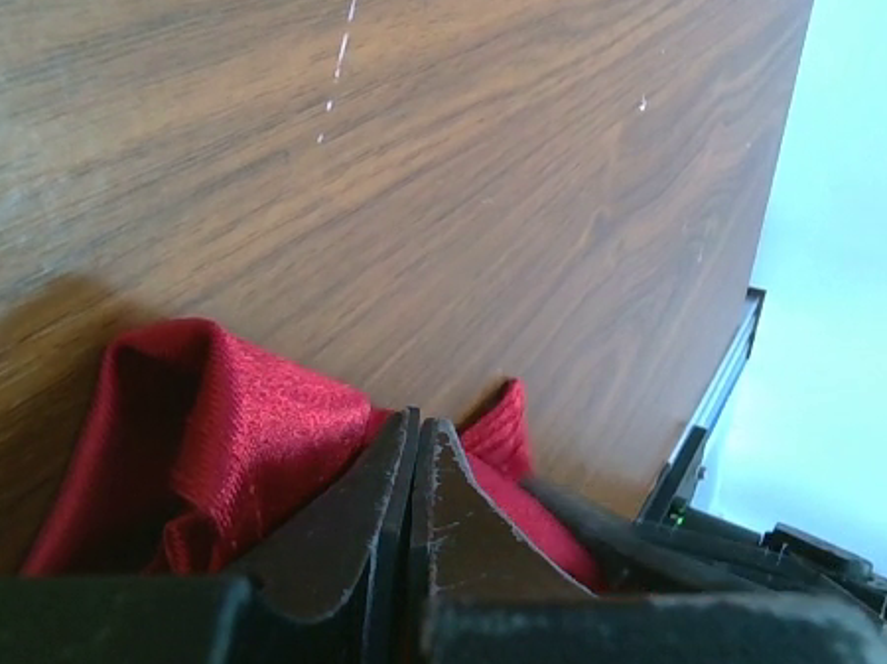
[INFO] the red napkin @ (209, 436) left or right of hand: Left.
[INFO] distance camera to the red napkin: 99 mm.
